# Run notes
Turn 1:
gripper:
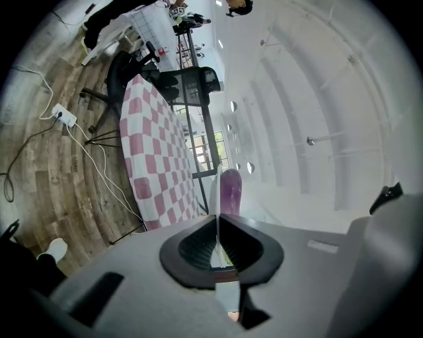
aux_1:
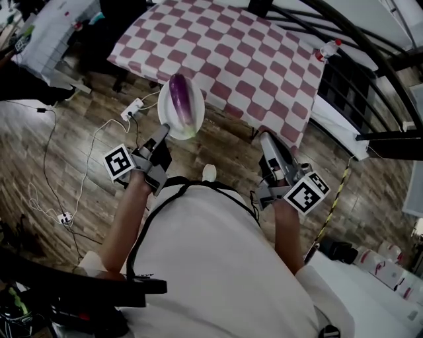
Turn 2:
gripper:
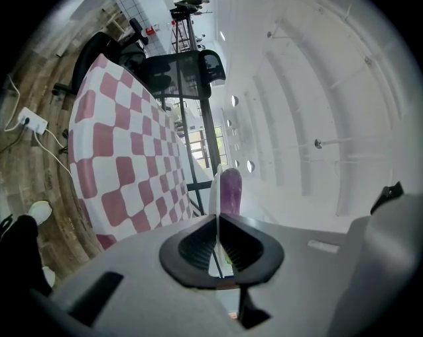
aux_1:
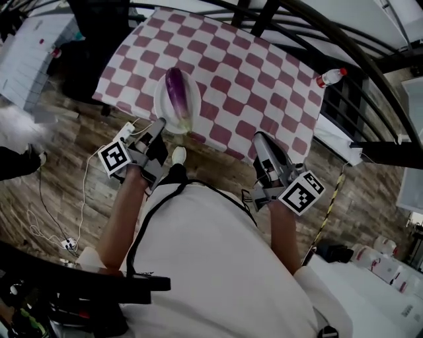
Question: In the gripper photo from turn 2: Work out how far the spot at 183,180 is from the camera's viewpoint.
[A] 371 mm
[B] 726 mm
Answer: B

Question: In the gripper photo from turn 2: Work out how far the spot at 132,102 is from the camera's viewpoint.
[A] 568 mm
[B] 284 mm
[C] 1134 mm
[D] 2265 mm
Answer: B

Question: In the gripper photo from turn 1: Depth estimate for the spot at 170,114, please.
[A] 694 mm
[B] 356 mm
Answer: A

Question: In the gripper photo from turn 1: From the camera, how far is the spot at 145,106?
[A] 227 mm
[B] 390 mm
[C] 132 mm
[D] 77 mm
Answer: B

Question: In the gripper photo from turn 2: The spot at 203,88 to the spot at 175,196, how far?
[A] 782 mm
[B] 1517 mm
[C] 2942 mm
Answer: A

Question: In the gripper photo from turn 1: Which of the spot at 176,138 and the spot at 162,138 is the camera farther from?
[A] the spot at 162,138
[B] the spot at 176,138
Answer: B

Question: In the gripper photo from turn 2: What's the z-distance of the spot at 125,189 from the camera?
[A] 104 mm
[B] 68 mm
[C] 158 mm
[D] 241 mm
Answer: D

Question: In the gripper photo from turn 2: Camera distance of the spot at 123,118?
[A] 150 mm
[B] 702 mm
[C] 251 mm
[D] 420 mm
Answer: C

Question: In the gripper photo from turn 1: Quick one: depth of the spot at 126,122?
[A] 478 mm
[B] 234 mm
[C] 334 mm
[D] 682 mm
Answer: C

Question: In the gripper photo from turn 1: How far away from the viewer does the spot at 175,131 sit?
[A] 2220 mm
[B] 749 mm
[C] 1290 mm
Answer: B

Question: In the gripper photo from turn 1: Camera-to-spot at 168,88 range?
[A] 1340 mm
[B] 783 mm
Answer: B

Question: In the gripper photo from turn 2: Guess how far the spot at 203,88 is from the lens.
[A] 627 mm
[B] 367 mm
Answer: A

